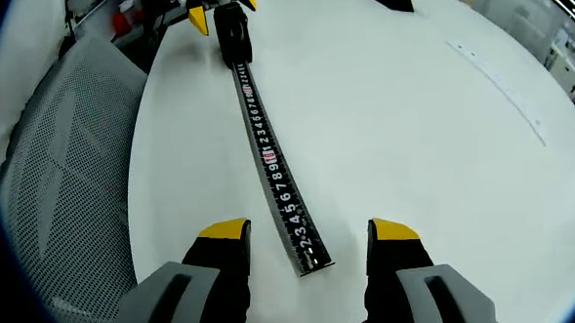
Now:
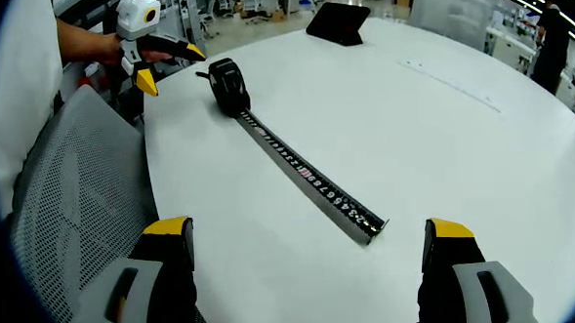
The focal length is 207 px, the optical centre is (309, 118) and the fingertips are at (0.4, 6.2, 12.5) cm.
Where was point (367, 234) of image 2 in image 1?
[303, 267]
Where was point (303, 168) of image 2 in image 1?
[270, 150]
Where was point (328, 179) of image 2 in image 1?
[291, 174]
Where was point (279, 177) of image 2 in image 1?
[245, 157]
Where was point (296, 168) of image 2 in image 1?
[262, 148]
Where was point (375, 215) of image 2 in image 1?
[324, 247]
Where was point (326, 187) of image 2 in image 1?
[284, 185]
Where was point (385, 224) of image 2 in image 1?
[330, 264]
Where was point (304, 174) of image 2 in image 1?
[267, 159]
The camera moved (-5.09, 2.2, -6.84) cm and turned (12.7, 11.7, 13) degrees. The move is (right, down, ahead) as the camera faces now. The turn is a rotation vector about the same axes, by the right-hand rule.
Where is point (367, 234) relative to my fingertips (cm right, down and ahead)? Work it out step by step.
In image 1: (303, 267)
Lens distortion: too large to triangulate
Depth ≈ 15.8 cm
Right of the camera ≈ 5.2 cm
Down from the camera ≈ 10.4 cm
From the fingertips = (right, down, depth) − fingertips = (5.2, 10.4, 15.8) − (0.4, 6.2, 12.5) = (4.8, 4.2, 3.3) cm
Would the fingertips close on that exact spot? no
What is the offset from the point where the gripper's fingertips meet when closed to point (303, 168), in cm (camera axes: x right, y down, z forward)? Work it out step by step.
In image 1: (270, 150)
Lens distortion: small
Corrected for the turn = (270, 150) rotated by (-12.7, -11.7, -13) degrees = (235, 217)
Shift in x = 235 − 303 = -68 px
Pixels from centre = 235 − 309 = -74 px
Depth = (focal length × move right − pixels from centre × move ahead) ÷ shift = (207 × (-5.09) − (-74) × (-6.84)) ÷ (-68) = (-1053.63 − 506.16) ÷ (-68) = -1559.79 ÷ (-68) = 22.9 cm
Right of the camera ≈ -0.7 cm
Down from the camera ≈ 5.7 cm
From the fingertips = (right, down, depth) − fingertips = (-0.7, 5.7, 22.9) − (0.4, 6.2, 12.5) = (-1.1, -0.5, 10.4) cm
Would the fingertips close on that exact spot? no
